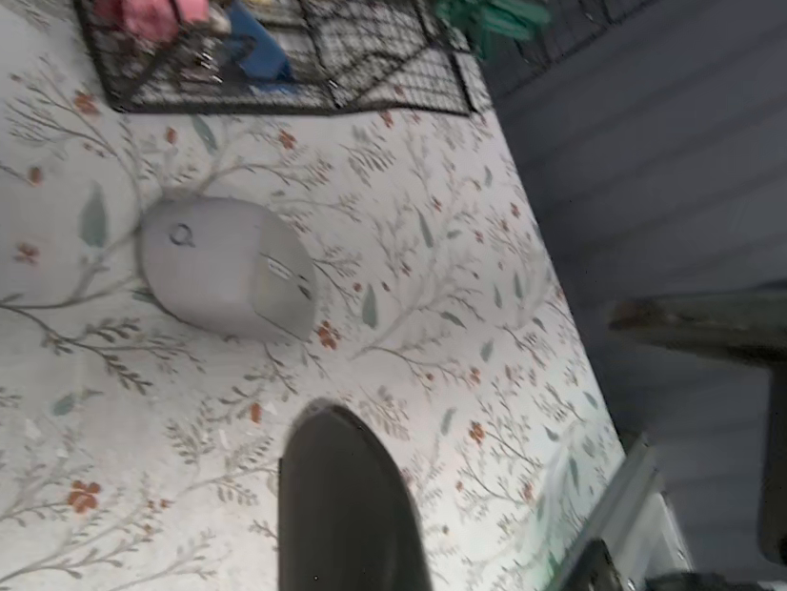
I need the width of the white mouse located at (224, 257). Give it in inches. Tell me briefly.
Probably around 2.5 inches.
